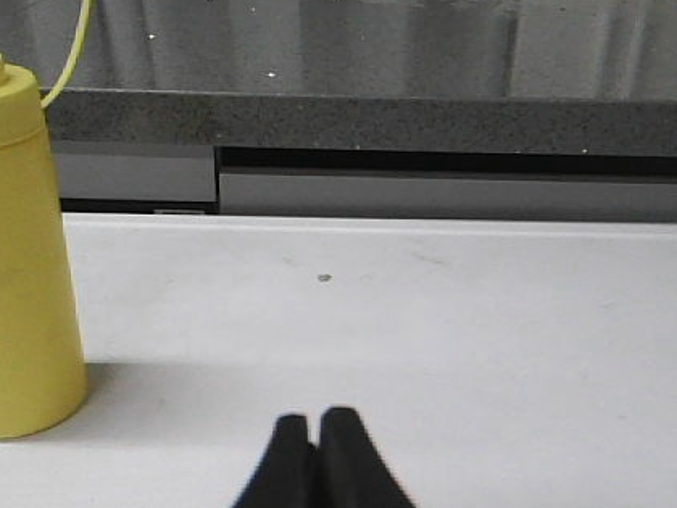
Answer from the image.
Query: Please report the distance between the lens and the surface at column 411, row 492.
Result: 349 mm
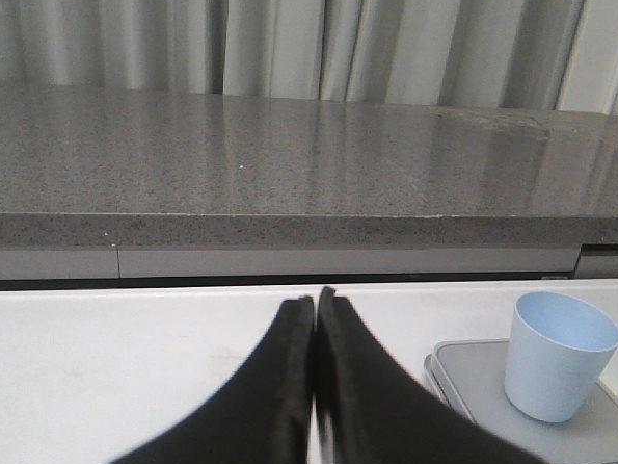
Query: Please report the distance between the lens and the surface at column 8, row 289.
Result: 580 mm
